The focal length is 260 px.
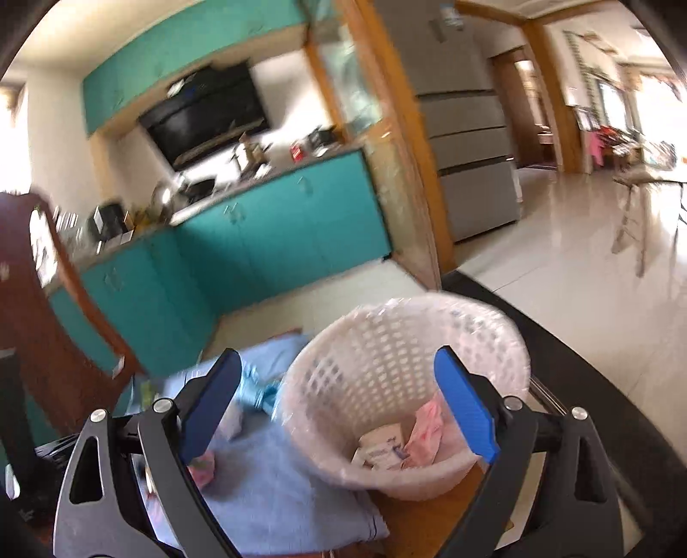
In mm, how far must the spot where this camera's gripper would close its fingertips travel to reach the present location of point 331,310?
1284

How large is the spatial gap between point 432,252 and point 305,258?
81.6 centimetres

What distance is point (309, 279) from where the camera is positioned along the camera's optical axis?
5.470 ft

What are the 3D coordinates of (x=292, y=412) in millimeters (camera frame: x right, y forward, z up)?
(-49, 244, -137)

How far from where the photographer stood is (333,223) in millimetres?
1570

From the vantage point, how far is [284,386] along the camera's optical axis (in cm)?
28.8

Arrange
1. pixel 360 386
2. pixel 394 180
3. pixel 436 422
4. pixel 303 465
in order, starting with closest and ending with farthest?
1. pixel 303 465
2. pixel 436 422
3. pixel 360 386
4. pixel 394 180

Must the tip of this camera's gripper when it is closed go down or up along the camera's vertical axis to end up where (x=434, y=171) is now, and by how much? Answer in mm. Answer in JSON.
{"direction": "up", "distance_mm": 539}

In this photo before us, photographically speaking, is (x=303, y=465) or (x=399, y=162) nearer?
(x=303, y=465)

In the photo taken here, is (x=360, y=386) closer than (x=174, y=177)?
Yes

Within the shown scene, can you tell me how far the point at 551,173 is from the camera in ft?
8.39

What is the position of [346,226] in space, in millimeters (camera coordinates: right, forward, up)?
(39, 1591, 317)

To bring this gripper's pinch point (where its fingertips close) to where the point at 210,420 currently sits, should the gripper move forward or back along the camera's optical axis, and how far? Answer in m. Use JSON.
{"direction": "back", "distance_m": 0.051}

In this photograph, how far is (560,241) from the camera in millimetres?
1171

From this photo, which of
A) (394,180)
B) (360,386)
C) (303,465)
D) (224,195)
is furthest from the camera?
(224,195)

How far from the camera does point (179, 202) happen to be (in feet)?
5.03

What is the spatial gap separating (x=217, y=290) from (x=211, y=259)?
21.4cm

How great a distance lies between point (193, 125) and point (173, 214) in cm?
66.8

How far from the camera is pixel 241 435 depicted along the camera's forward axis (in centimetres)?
29.0

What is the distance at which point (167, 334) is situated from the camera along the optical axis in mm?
1048

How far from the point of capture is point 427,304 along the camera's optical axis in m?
0.37

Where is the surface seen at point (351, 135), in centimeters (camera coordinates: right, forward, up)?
(7.4, 156.7, 94.6)

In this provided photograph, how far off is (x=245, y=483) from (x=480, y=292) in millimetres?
1143

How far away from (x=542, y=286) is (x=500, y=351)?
0.99 metres

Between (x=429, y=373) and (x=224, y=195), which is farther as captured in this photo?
(x=224, y=195)

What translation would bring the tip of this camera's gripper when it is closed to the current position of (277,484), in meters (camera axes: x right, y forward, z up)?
(-0.068, 0.082, -0.182)

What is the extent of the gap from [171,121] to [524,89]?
188.08 inches
